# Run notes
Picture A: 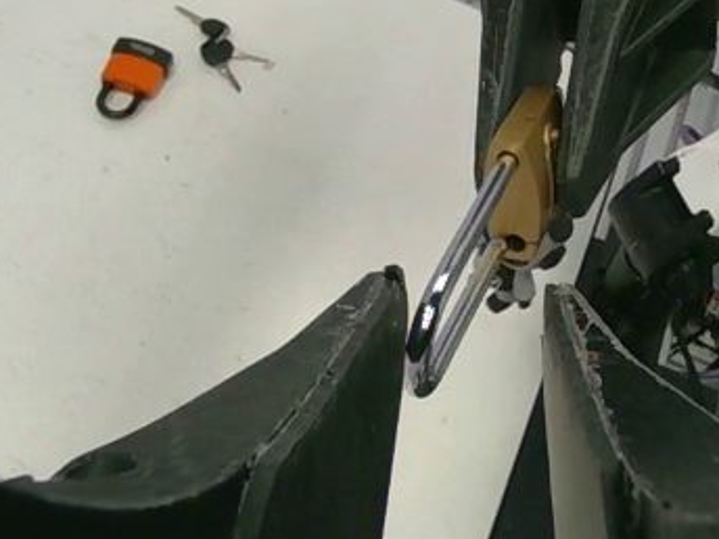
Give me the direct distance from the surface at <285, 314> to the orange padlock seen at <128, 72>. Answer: 9.5 inches
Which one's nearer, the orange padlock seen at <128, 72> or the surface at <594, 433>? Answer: the surface at <594, 433>
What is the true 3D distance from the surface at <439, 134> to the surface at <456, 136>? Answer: 0.6 inches
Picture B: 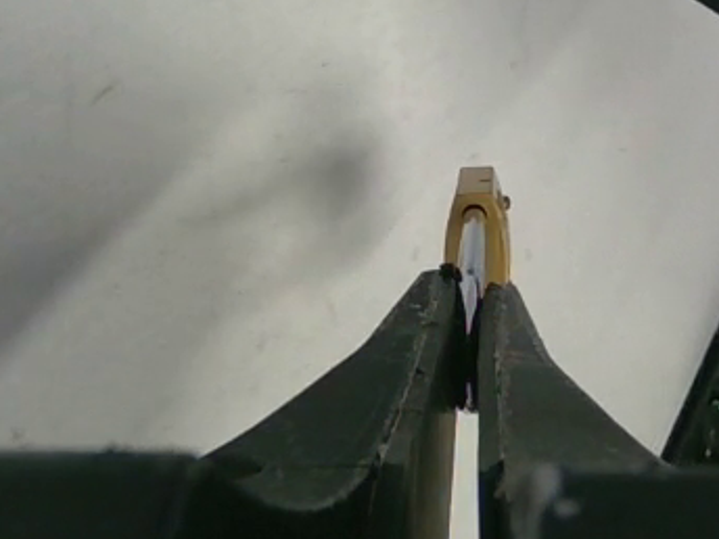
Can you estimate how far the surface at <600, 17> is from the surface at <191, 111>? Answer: 7.8 inches
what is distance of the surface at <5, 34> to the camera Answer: 5.6 inches
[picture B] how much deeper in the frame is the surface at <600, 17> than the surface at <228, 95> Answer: 5.4 inches
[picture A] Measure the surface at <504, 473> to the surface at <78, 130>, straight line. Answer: 16.5 inches
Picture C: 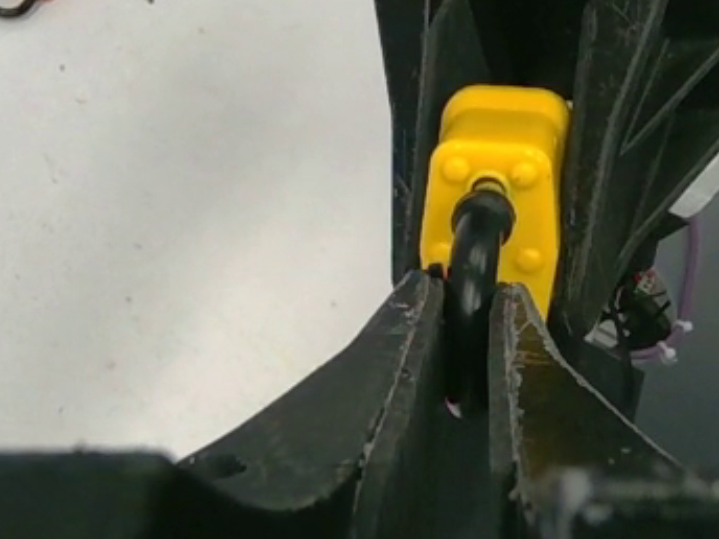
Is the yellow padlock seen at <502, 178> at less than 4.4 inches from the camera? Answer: nope
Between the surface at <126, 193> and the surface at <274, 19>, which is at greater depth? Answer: the surface at <274, 19>
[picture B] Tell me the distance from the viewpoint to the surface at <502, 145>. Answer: 10.9 inches
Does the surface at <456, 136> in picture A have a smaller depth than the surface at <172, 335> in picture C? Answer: nope
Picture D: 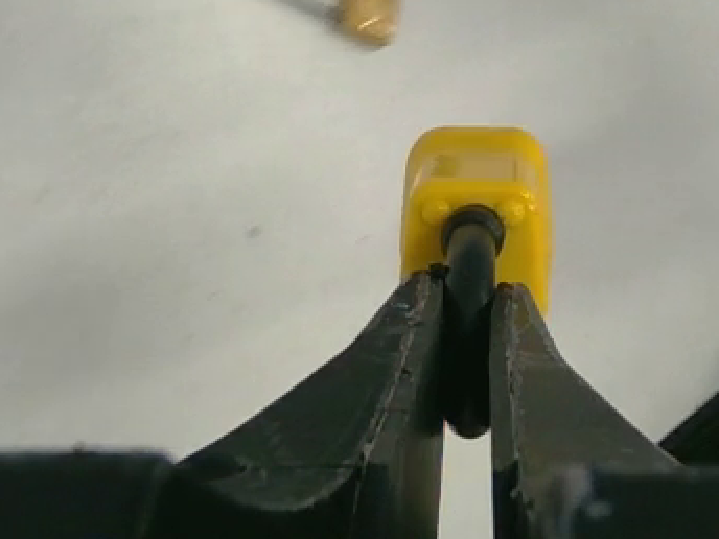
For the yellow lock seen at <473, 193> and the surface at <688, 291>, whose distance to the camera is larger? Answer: the surface at <688, 291>
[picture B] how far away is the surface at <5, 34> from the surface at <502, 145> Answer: 6.5 inches
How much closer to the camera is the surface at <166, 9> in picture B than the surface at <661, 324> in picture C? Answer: 20.7 inches
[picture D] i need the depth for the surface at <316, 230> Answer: 16.2 inches
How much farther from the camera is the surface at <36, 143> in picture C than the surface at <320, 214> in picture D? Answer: 8.3 inches
